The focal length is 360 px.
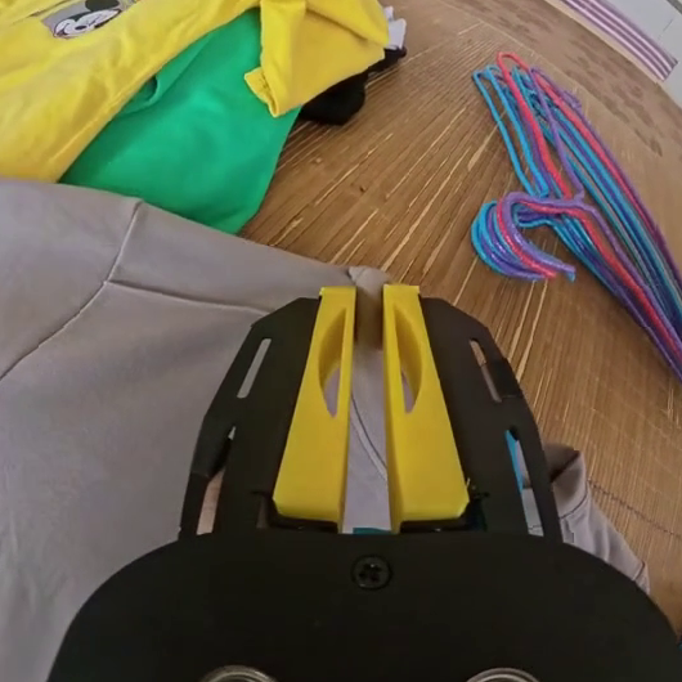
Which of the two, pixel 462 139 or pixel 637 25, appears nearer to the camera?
pixel 462 139

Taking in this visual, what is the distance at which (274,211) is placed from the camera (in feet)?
0.845

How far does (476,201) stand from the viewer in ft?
1.046

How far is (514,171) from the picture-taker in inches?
13.94

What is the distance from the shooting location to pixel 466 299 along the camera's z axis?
27.3 centimetres

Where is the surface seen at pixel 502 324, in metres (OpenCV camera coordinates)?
(0.132, -0.011, 0.274)

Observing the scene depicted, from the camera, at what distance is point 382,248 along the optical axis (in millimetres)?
270

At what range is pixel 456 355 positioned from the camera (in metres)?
0.089

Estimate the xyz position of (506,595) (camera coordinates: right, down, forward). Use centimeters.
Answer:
(2.4, 4.0, 4.4)

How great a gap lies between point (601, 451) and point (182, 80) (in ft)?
1.490

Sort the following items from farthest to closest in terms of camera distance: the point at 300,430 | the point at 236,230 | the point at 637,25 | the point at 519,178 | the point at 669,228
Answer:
the point at 637,25 → the point at 669,228 → the point at 519,178 → the point at 236,230 → the point at 300,430

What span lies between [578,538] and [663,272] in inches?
13.12

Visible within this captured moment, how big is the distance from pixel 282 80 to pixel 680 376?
1.666ft

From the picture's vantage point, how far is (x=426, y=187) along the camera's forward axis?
0.307 m

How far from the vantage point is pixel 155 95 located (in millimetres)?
196

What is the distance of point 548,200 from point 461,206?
0.285 ft

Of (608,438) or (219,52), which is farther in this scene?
(608,438)

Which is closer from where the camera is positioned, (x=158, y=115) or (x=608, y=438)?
(x=158, y=115)

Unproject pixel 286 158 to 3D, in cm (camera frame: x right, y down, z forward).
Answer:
(-4.9, -15.4, 27.9)

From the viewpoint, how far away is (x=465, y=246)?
0.293m

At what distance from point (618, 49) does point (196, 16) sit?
6.298 feet

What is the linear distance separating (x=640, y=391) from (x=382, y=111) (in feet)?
1.352

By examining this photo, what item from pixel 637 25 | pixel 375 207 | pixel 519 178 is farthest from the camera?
pixel 637 25
